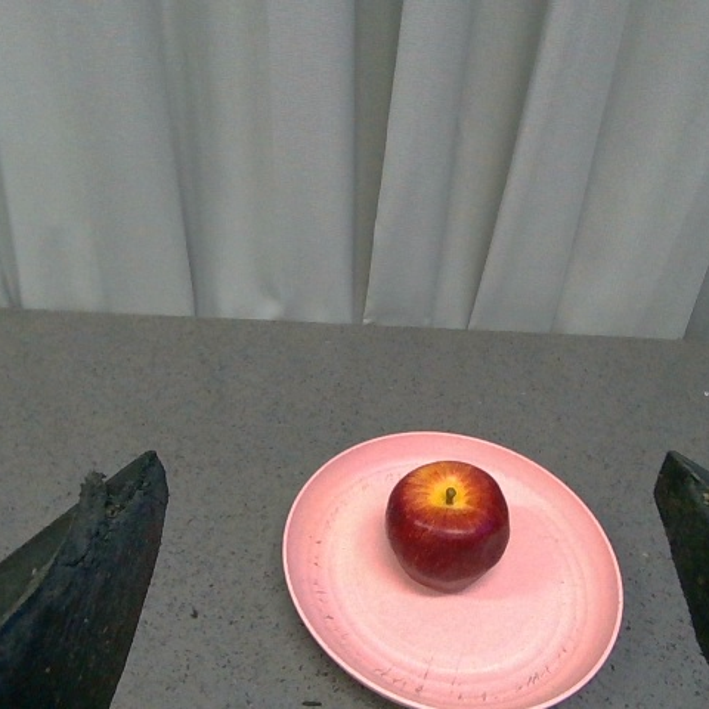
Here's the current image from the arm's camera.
**Assess: is the apple narrow enough for a finger spread of 4 cm?
[A] Yes
[B] No**
B

**Which side of the image should the plate seen at x=517, y=641 move toward to become horizontally centred?
[A] right
[B] left**
B

**On the screen, to get to the apple, which vertical direction does the plate seen at x=517, y=641 need to take?
[A] down
[B] up**
B

